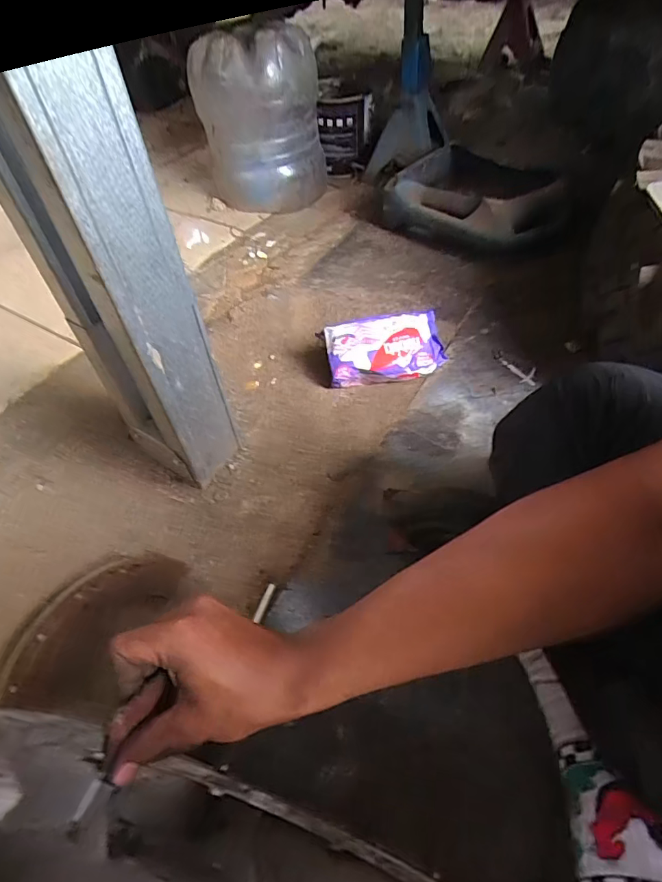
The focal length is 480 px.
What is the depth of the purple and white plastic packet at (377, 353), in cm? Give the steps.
Endpoints: (327, 359), (441, 342)
Physical size ≈ 16.3 cm
Apparent size = √((441 - 327)² + (359 - 342)²) = 115 px
Depth = focal length · physical size / apparent size = 480 · 16.3 / 115 = 68.0 cm
